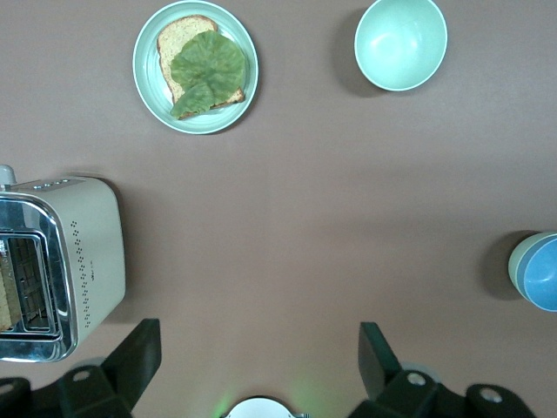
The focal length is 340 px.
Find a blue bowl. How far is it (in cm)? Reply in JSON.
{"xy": [544, 277], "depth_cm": 60.2}
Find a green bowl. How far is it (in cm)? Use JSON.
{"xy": [515, 262], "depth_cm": 58.7}
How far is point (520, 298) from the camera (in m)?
0.64
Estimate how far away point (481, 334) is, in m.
0.66
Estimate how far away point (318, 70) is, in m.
0.55
